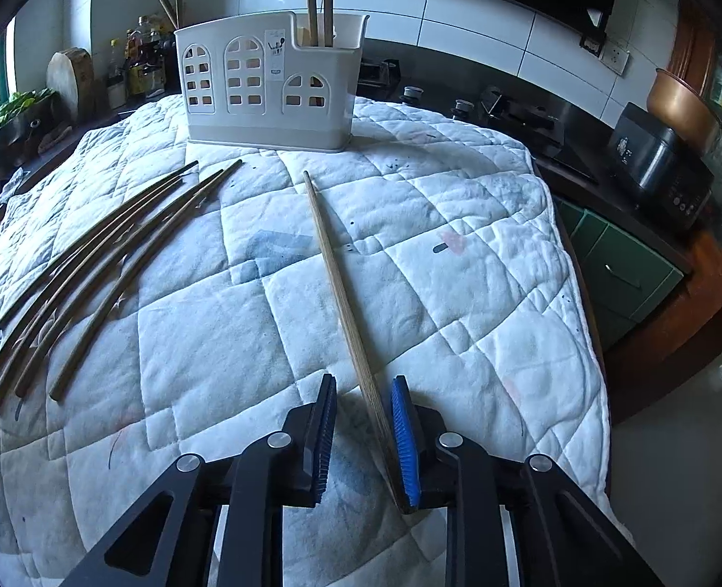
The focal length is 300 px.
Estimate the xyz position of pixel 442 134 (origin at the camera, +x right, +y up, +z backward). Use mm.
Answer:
(106, 210, -347)

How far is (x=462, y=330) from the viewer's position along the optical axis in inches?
6.07

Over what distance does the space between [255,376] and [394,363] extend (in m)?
0.06

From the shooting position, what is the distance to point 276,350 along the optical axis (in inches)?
5.30

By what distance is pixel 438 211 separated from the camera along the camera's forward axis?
22.2 centimetres

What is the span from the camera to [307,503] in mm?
60

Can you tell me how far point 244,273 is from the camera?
0.532ft

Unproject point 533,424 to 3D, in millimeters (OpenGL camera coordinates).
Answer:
(85, -63, -121)

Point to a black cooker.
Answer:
(665, 172)

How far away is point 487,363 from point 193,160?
30.5cm

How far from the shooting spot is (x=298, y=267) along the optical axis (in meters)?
0.17

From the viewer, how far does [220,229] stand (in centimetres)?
18.4

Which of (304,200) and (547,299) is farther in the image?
(304,200)

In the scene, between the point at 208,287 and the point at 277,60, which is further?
the point at 277,60

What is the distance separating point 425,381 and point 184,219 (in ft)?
0.63

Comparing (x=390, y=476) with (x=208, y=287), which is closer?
(x=390, y=476)

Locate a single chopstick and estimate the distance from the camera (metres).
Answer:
(337, 289), 0.158 metres

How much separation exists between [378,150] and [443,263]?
0.533 ft

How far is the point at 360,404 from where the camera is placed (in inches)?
4.85
